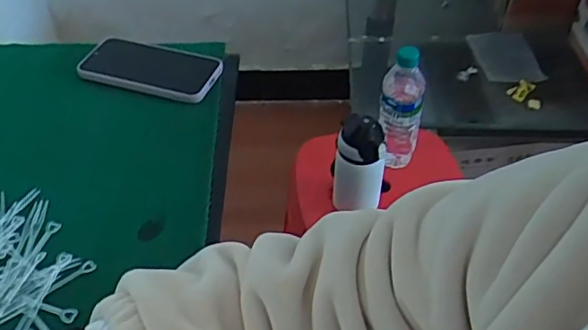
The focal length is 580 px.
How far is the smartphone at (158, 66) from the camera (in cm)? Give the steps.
Opposite edges: (85, 56), (214, 84)
Physical span across the view ≈ 15.5 cm
Span in the image = √((214 − 85)² + (84 − 56)²) = 132 px
Distance from the camera = focal length × physical span / span in the image = 580 × 15.5 / 132 = 68.1 cm
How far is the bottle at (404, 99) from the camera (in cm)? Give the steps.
Opposite edges: (409, 45), (392, 168)
Physical span across the view ≈ 19.6 cm
Span in the image = √((409 − 392)² + (168 − 45)²) = 124 px
Distance from the camera = focal length × physical span / span in the image = 580 × 19.6 / 124 = 91.7 cm
